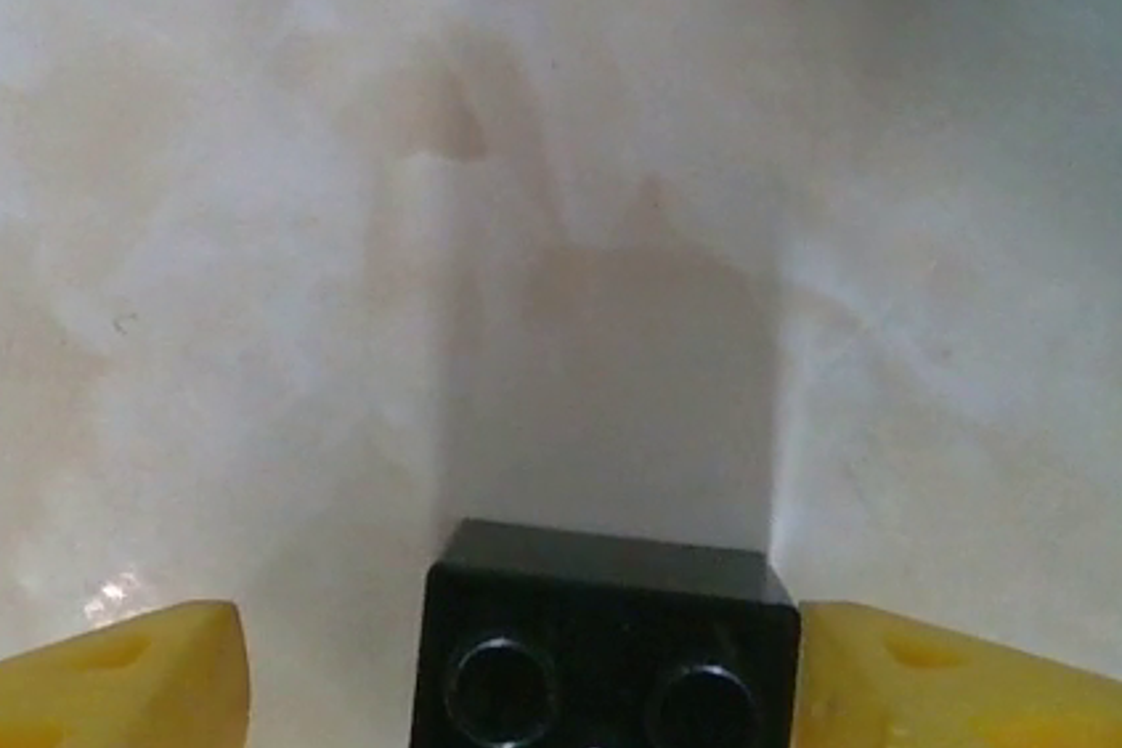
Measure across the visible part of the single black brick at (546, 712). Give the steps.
Physical size ≈ 3.0 cm
Opposite edges: (416, 700), (788, 737)
Apparent size = √((788 − 416)² + (737 − 700)²) = 374 px
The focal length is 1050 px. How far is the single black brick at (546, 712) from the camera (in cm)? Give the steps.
Depth = focal length × physical size / apparent size = 1050 × 3.0 / 374 = 8.4 cm
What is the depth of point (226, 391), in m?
0.11
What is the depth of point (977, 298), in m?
0.10
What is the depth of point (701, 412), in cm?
10.5
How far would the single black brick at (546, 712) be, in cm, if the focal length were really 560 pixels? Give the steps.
Depth = focal length × physical size / apparent size = 560 × 3.0 / 374 = 4.5 cm
